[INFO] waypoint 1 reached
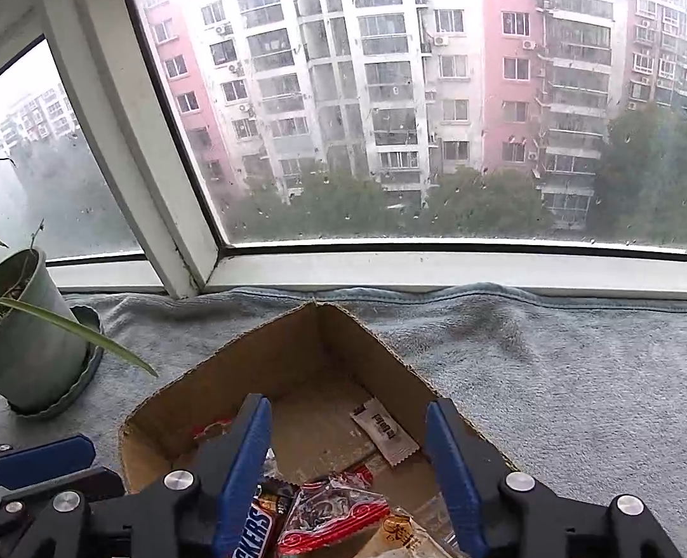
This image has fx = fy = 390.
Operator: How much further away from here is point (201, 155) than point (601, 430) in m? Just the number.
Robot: 0.109
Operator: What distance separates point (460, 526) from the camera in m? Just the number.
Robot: 0.073
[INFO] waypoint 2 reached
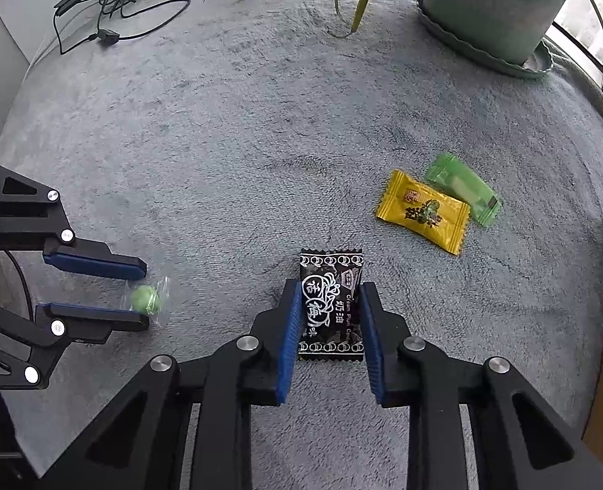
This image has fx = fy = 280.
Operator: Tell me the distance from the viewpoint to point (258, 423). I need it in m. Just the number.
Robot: 0.114
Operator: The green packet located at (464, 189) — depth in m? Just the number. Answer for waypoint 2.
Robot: 0.135
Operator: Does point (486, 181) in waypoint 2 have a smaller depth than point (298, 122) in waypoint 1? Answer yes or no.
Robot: Yes
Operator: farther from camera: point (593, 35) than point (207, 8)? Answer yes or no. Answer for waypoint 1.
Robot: No
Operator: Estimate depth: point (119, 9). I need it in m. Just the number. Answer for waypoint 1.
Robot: 0.212
